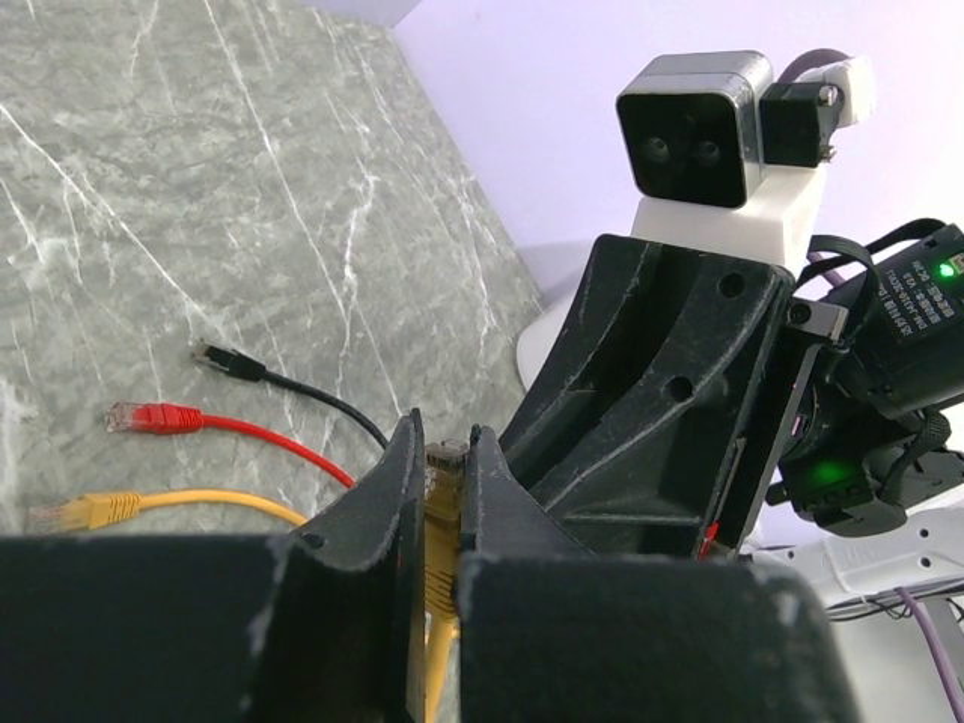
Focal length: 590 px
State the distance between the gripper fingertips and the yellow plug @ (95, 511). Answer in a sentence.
The separation between the fingertips and the yellow plug @ (95, 511) measures 19.2 centimetres.
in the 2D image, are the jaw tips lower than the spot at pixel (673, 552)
No.
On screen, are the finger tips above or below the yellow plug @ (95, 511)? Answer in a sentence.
The finger tips appear above the yellow plug @ (95, 511) in the picture.
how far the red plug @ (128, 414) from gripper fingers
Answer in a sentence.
Distance from the claw tips to the red plug @ (128, 414) is estimated at 21.2 centimetres.
